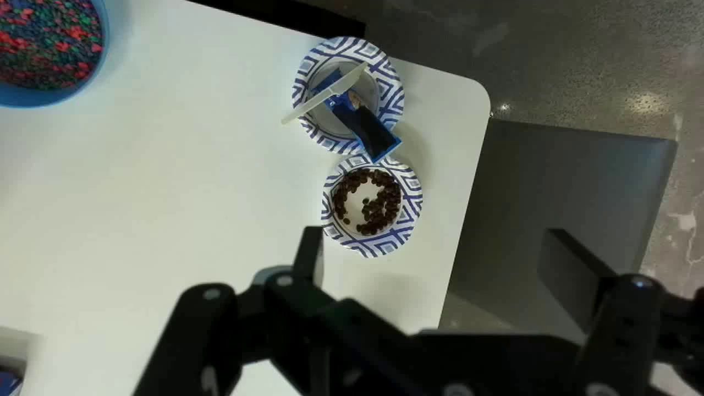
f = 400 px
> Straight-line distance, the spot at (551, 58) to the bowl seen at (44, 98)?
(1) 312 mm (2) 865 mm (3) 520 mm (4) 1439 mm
(4)
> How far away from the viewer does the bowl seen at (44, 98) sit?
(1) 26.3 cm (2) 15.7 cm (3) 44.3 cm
(3)
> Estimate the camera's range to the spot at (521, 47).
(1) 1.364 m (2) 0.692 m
(1)
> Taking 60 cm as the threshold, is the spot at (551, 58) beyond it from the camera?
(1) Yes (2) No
(1)
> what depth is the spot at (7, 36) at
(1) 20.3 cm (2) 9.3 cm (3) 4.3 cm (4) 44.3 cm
(4)
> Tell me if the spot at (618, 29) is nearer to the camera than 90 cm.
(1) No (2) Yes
(1)
